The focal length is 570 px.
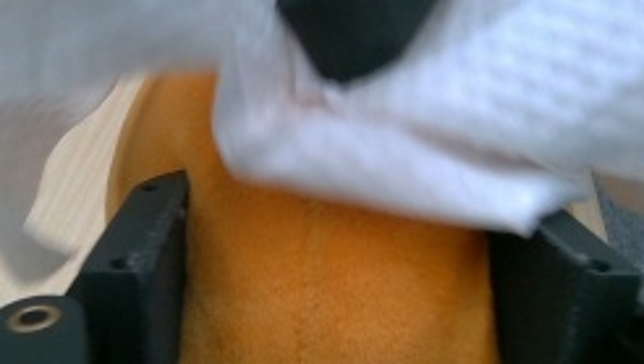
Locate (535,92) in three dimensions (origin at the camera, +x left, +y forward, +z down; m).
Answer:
(-0.031, 0.084, -0.013)

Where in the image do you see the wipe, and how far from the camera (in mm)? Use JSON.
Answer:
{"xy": [514, 98], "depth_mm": 84}

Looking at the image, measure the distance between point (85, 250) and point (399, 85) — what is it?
16.8cm

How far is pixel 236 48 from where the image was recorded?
84 mm

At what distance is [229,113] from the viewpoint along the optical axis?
89 mm

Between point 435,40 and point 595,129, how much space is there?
0.027 meters

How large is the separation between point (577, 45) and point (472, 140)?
0.066ft

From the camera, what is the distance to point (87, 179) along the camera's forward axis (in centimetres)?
23.9

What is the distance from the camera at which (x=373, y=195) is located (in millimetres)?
81

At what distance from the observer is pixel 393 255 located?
8.3 centimetres

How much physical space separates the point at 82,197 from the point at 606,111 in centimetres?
20.4

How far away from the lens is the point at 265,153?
0.088 metres

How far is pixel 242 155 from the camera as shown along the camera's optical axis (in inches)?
3.37

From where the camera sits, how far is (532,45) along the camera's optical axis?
0.277 ft

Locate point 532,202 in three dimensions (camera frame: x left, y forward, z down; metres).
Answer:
(-0.030, 0.084, 0.003)
